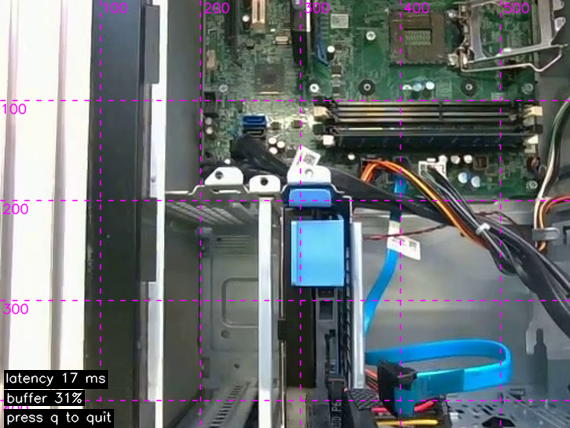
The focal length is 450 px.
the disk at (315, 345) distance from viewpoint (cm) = 18
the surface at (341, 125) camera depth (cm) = 32
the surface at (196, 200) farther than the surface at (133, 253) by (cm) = 4
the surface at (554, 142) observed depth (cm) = 32
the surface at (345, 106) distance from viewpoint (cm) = 32
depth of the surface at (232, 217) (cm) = 29
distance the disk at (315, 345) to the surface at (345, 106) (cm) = 20
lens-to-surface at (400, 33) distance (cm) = 33
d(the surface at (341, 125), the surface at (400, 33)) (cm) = 9
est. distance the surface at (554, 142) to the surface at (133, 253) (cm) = 30
